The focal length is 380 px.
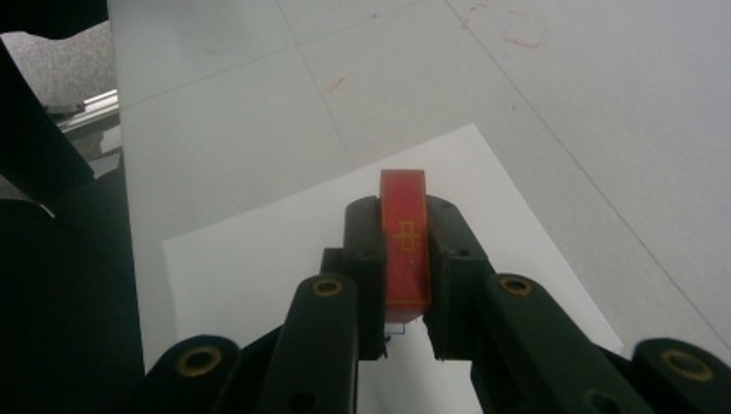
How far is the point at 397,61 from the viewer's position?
20.3cm

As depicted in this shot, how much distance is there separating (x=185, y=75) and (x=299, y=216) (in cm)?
12.0

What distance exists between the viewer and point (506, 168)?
0.168 m

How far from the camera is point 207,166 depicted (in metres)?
0.185

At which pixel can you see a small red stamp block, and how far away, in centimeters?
(406, 237), 9.0 centimeters

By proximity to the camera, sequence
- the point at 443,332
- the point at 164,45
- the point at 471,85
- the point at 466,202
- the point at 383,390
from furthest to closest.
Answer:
1. the point at 164,45
2. the point at 471,85
3. the point at 466,202
4. the point at 383,390
5. the point at 443,332

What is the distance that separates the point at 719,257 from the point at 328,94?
182 mm

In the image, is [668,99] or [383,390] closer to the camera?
[383,390]

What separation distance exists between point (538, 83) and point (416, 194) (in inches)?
5.19

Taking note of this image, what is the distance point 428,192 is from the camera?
6.41 inches

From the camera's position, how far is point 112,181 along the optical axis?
0.874 ft

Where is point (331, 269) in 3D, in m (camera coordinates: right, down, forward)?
(-0.007, 0.014, 0.080)

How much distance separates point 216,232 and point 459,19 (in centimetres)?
17.4

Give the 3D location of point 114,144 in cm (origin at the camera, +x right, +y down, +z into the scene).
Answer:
(-59.7, -14.9, 88.8)

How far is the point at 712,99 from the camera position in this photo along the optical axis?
6.83 inches

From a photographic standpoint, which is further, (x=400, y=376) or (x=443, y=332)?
(x=400, y=376)

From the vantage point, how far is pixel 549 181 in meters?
0.162

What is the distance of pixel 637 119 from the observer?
17.2 cm
